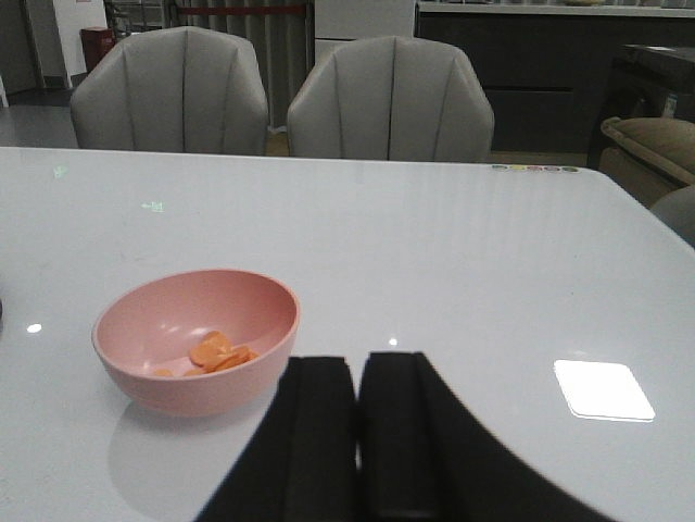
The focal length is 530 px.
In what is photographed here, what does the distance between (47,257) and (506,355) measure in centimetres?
47.0

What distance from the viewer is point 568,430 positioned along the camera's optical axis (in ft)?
1.180

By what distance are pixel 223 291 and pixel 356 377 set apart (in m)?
0.126

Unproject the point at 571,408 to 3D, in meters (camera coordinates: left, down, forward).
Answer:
(-0.160, 0.112, 0.379)

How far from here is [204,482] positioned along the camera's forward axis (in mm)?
315

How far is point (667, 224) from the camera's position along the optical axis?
69.1 cm

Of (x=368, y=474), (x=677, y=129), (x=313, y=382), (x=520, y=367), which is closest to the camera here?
(x=368, y=474)

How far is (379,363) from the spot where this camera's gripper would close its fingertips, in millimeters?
16

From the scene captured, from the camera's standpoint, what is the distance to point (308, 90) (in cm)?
124.2

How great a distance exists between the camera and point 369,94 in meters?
1.296

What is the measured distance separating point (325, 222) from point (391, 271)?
147 mm

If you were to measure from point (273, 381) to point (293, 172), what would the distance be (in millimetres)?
541

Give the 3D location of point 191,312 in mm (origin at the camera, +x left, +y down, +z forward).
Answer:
(120, 50, 420)

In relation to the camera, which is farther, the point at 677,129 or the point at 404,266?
the point at 677,129

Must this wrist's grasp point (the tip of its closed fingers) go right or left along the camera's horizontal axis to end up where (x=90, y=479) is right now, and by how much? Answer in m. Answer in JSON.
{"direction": "left", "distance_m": 0.151}

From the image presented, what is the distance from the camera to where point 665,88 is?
65.07 inches

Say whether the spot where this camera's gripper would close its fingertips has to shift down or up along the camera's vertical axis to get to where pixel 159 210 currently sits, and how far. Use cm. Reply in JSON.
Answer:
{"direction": "up", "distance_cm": 8.1}

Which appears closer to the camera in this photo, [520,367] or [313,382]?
[313,382]

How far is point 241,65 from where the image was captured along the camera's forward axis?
1301mm

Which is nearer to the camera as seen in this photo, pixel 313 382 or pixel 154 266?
pixel 313 382

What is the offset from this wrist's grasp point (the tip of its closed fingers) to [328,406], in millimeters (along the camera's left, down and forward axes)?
(6, -5, -24)

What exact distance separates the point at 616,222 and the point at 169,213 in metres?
0.568

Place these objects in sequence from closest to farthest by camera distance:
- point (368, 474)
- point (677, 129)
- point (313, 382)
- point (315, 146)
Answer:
point (368, 474)
point (313, 382)
point (315, 146)
point (677, 129)

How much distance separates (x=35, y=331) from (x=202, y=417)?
0.615 feet

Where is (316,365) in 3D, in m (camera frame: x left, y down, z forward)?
(0.005, 0.023, 0.106)

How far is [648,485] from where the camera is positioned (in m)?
0.320

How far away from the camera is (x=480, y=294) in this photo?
0.517 meters
